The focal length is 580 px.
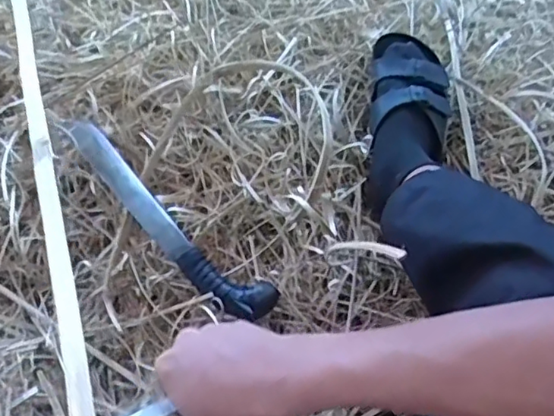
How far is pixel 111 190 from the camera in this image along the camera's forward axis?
763 mm

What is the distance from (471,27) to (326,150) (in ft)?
1.260

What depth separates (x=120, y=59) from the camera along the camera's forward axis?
81.9cm

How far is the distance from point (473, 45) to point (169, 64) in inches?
17.74

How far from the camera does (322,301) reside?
2.320ft

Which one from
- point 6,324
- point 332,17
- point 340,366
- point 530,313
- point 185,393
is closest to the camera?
point 530,313

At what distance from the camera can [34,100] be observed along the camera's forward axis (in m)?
0.601

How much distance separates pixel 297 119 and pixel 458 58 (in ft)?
0.838

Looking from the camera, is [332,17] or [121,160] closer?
[121,160]

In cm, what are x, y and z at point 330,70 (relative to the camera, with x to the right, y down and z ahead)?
(7.6, -19.5, 82.0)

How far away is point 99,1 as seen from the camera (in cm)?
91.4

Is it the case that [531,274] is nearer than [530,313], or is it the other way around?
[530,313]

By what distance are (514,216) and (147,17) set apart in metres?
0.622

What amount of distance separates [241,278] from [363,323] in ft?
0.525

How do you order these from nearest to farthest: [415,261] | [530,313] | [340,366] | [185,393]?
[530,313] → [340,366] → [185,393] → [415,261]

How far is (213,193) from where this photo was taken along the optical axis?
769 mm

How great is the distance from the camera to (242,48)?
2.745 feet

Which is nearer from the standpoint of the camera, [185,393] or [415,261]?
[185,393]

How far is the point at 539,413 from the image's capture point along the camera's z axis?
293 mm

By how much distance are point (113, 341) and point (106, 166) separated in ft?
0.736

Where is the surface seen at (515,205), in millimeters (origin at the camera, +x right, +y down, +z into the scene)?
(206, -2, 499)

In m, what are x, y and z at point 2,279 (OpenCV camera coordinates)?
(-0.359, 0.094, 0.759)

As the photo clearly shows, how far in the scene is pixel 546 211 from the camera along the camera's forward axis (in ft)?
2.329
